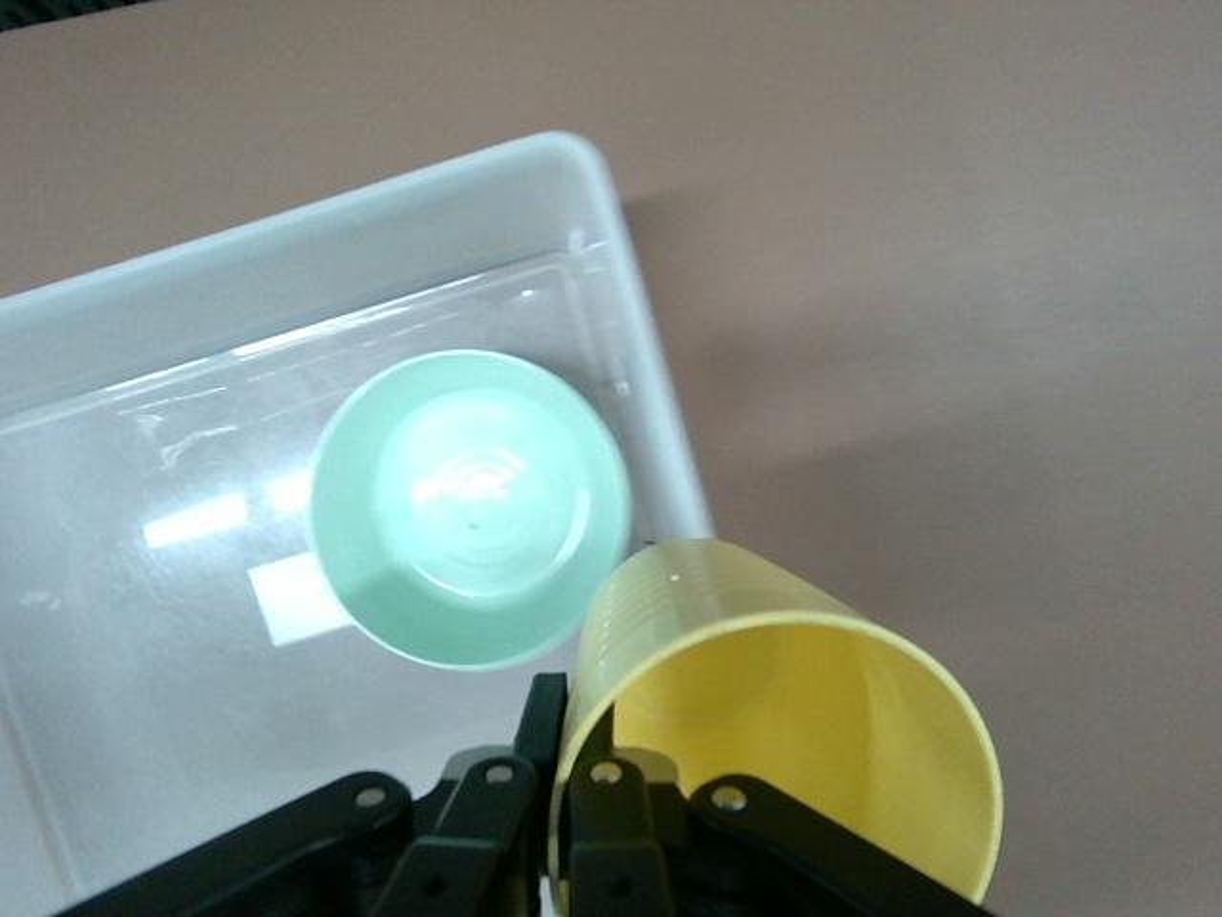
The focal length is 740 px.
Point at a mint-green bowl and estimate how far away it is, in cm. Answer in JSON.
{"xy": [472, 505], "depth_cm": 32.2}
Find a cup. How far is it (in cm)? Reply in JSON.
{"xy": [732, 667], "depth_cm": 19.3}
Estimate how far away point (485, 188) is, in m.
0.232
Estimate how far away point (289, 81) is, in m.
0.311
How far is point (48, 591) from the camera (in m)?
0.318
